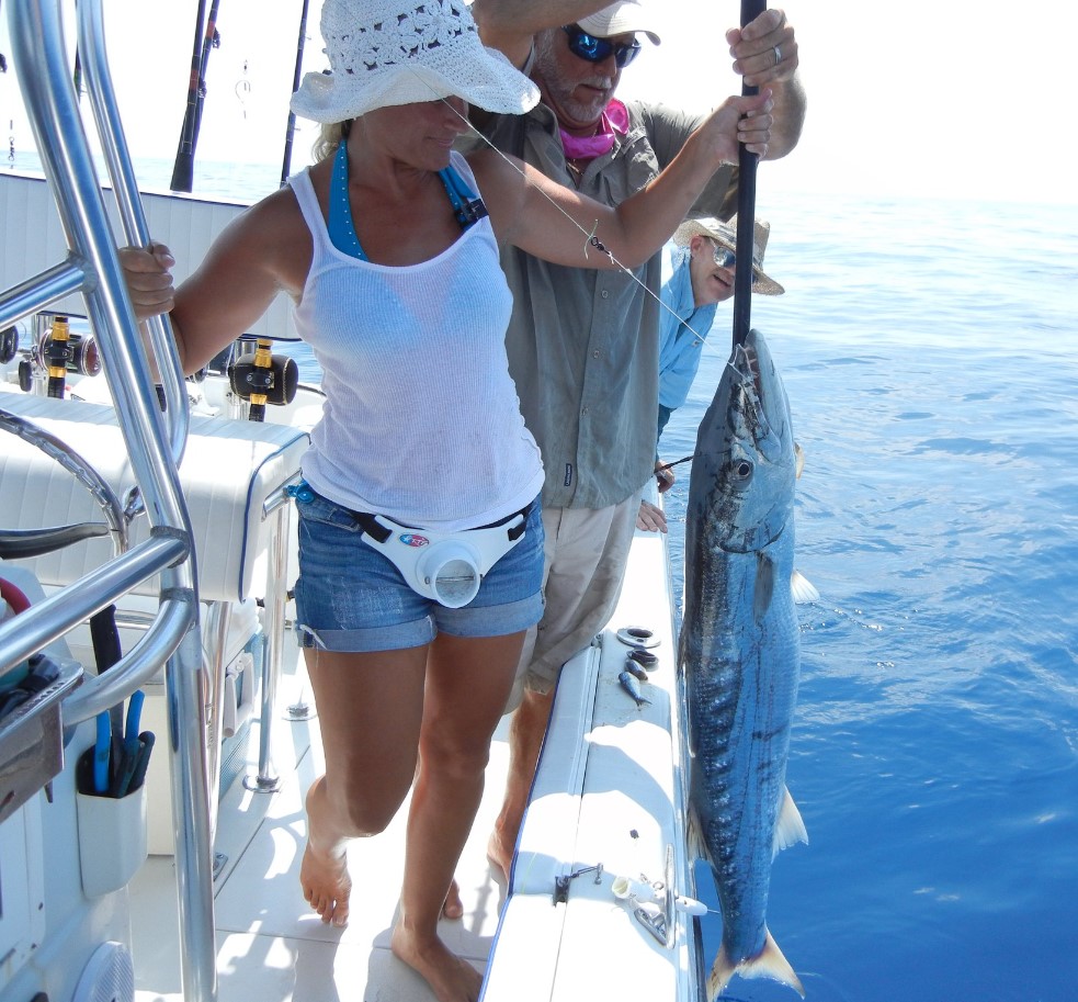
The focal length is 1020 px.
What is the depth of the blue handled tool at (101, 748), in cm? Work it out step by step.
Opposite edges: (104, 712), (100, 794)
Real span across the view ~ 9.8 cm
Span in pixels = sqrt((104 - 100)**2 + (794 - 712)**2) = 82 px
Distance = focal length * real span / span in pixels = 1020 * 9.8 / 82 = 121.9 cm
